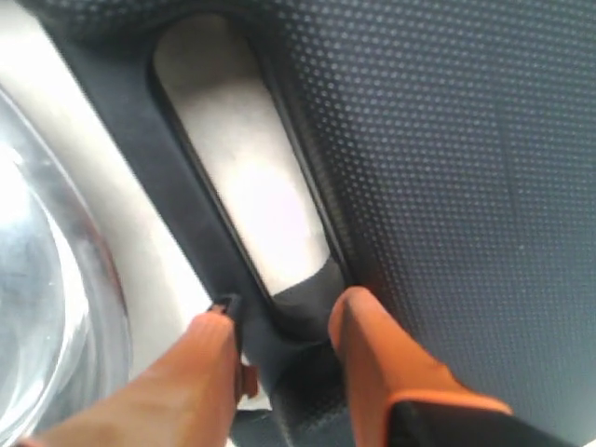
jaw tip to the case at (465,140) distance: 66 millimetres
forward fingertip travel left to the bowl at (47,280): 24 millimetres
lateral and vertical gripper move to the bowl at (47,280): Left 75 millimetres, then up 1 millimetre
